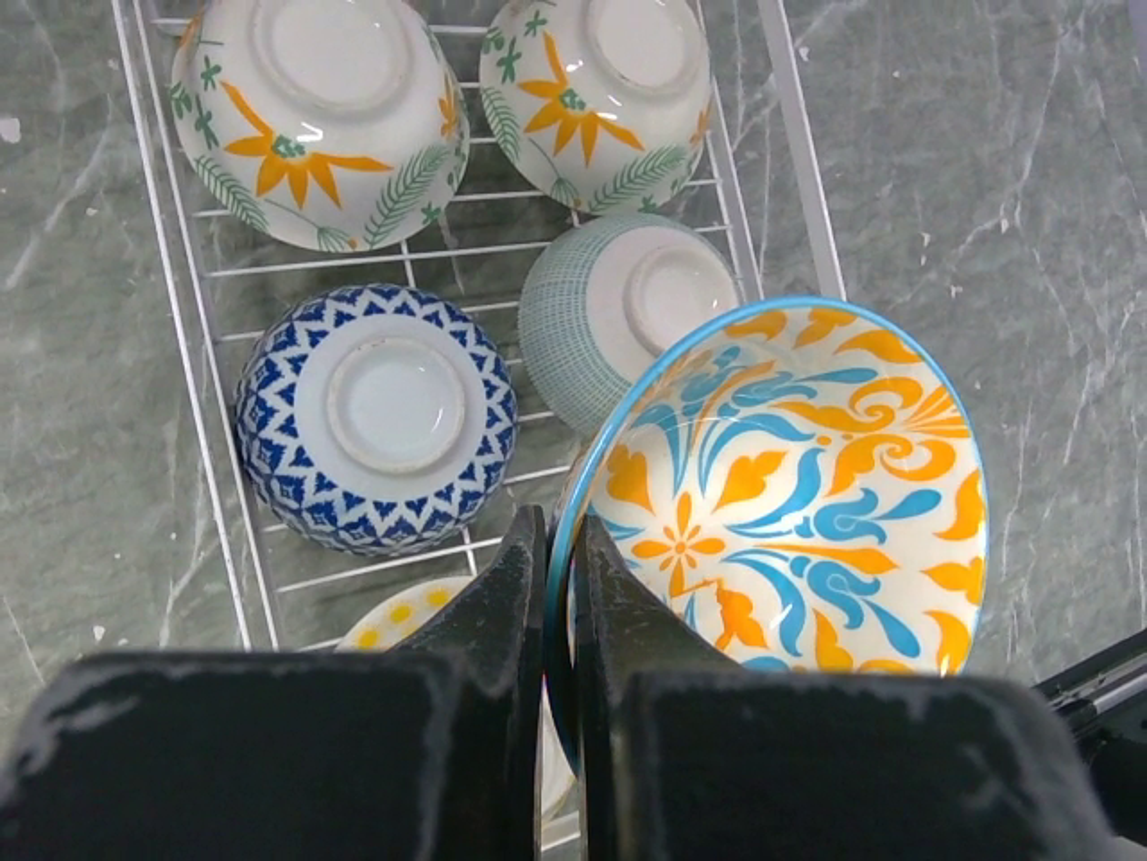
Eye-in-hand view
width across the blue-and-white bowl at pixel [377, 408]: 0.105 metres
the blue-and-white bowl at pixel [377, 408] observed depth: 0.246 metres
